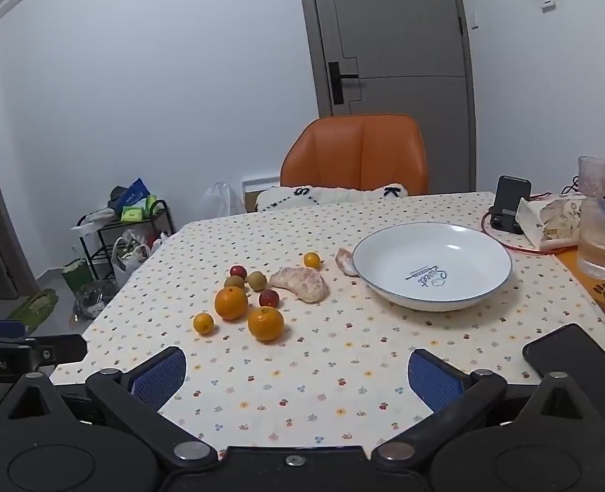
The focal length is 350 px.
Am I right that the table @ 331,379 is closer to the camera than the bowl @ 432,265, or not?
Yes
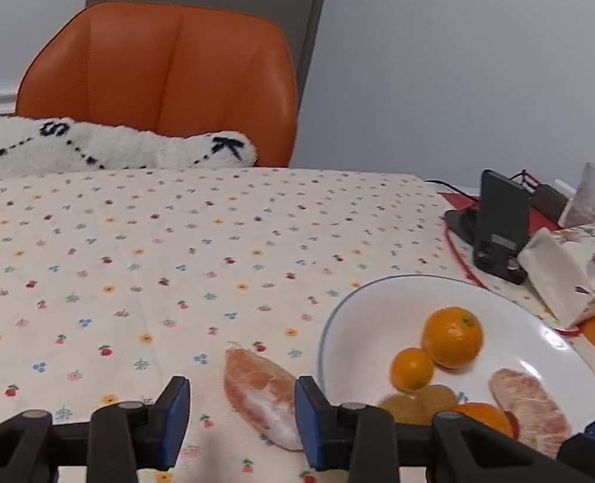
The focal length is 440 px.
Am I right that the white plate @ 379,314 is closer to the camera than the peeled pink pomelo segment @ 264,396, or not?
No
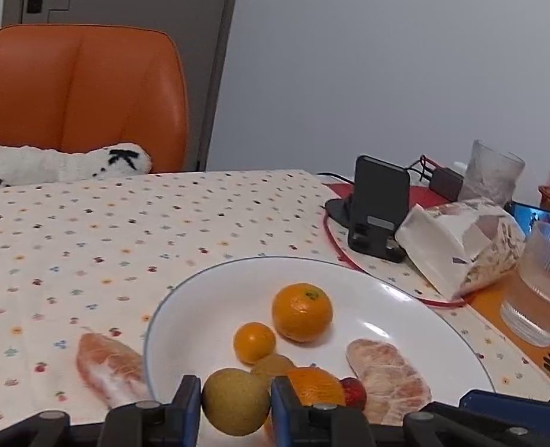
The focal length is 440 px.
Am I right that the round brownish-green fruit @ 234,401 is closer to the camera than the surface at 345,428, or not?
No
